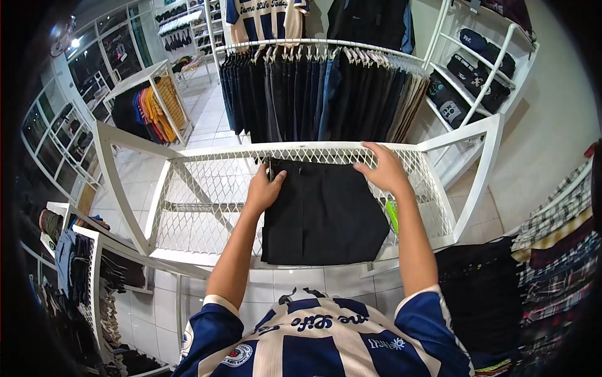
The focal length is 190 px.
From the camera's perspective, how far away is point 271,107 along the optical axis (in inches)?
50.02

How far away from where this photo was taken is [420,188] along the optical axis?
0.560m

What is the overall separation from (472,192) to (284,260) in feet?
1.702

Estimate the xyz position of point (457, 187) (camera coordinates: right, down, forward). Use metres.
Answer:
(1.702, 0.004, 1.792)

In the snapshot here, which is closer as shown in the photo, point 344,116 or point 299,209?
point 299,209

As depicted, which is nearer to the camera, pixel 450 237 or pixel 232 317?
pixel 232 317

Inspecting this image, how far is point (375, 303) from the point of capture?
1291mm

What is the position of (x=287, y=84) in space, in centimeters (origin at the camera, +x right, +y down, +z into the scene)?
(-15.9, -65.8, 111.3)

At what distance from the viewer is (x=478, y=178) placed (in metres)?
0.369

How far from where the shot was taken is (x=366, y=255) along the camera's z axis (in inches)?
16.52

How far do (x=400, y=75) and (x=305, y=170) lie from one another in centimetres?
109.8

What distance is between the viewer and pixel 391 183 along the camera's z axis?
37.1 centimetres

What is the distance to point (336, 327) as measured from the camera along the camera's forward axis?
0.285 m

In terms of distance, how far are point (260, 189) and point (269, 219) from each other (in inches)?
2.95

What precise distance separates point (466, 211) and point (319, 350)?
19.95 inches

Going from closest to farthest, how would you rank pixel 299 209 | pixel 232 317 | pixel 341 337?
pixel 341 337, pixel 232 317, pixel 299 209

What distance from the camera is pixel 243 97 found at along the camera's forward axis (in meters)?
1.110

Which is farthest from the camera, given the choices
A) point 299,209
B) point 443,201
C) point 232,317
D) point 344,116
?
point 344,116

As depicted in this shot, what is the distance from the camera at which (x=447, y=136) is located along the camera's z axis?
48.0 centimetres

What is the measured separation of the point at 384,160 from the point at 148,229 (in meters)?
0.685

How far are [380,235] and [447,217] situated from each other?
11.08 inches

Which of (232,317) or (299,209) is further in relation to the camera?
(299,209)

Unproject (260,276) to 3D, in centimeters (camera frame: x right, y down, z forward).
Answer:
(-40.1, 68.8, 134.8)
